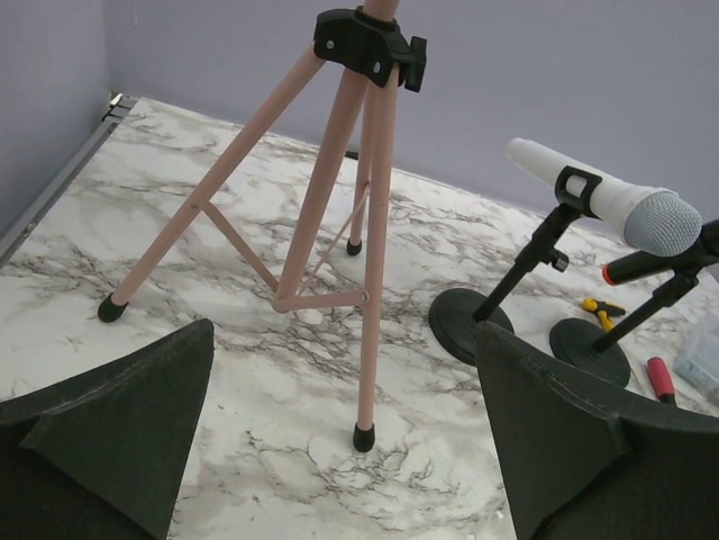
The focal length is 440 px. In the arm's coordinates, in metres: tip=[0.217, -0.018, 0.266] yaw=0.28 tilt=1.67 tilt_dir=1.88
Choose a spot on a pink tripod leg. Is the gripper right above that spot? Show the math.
Pink tripod leg: pixel (383, 98)
Spot straight below the gripper: below the picture
Offset right in the picture: about 0.015 m
Offset up in the picture: about 0.169 m
Picture right, in the arm's axes = (cos(yaw), sin(yaw)) = (cos(0.28), sin(0.28)) = (0.961, 0.276)
Picture up, in the arm's axes = (-sin(yaw), cos(yaw)) = (-0.276, 0.961)
Move = offset right * picture right + offset up * picture up = 0.015 * (0.961, 0.276) + 0.169 * (-0.276, 0.961) = (-0.032, 0.167) m
Target = tip + move = (0.217, -0.018) + (-0.032, 0.167) = (0.185, 0.149) m
Length of the move = sqrt((-0.032)^2 + 0.167^2) = 0.170 m
Lined up (within 0.02 m)? 0.170 >= 0.02, so no
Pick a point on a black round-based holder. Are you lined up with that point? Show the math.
Black round-based holder: pixel (457, 309)
Spot straight below the gripper: below the picture
Offset right in the picture: about 0.206 m
Offset up in the picture: about 0.259 m
Picture right, in the arm's axes = (cos(yaw), sin(yaw)) = (cos(0.28), sin(0.28)) = (0.961, 0.276)
Picture up, in the arm's axes = (-sin(yaw), cos(yaw)) = (-0.276, 0.961)
Move = offset right * picture right + offset up * picture up = 0.206 * (0.961, 0.276) + 0.259 * (-0.276, 0.961) = (0.126, 0.306) m
Target = tip + move = (0.217, -0.018) + (0.126, 0.306) = (0.343, 0.288) m
Length of the move = sqrt(0.126^2 + 0.306^2) = 0.331 m
Lined up (within 0.02 m)? 0.331 >= 0.02, so no
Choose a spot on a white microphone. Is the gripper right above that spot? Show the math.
White microphone: pixel (653, 219)
Spot straight below the gripper: below the picture
Offset right in the picture: about 0.230 m
Offset up in the picture: about 0.161 m
Picture right, in the arm's axes = (cos(yaw), sin(yaw)) = (cos(0.28), sin(0.28)) = (0.961, 0.276)
Picture up, in the arm's axes = (-sin(yaw), cos(yaw)) = (-0.276, 0.961)
Move = offset right * picture right + offset up * picture up = 0.230 * (0.961, 0.276) + 0.161 * (-0.276, 0.961) = (0.177, 0.218) m
Target = tip + move = (0.217, -0.018) + (0.177, 0.218) = (0.394, 0.200) m
Length of the move = sqrt(0.177^2 + 0.218^2) = 0.281 m
Lined up (within 0.02 m)? 0.281 >= 0.02, so no
